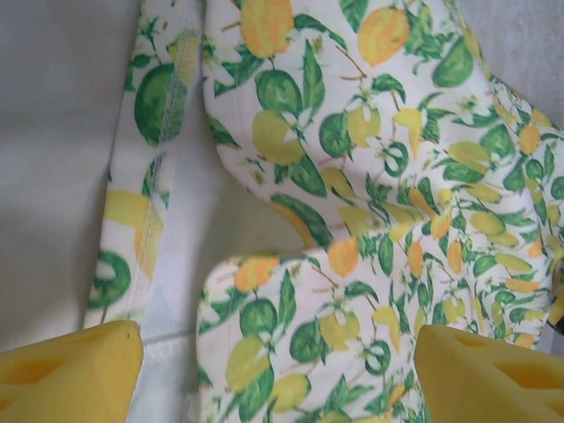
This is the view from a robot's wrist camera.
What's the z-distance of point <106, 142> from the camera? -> It's about 100 millimetres away.
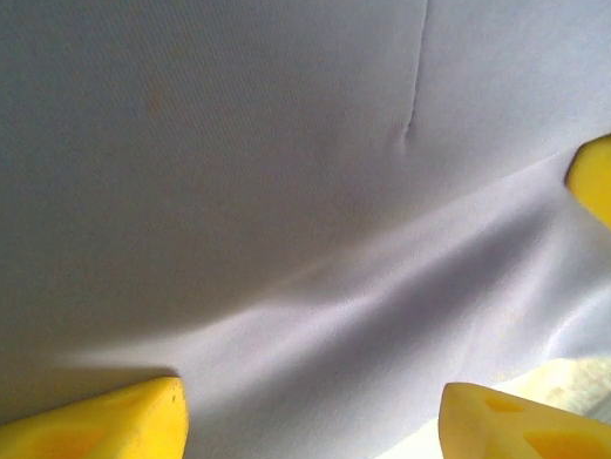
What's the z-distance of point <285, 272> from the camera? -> It's about 93 millimetres away.
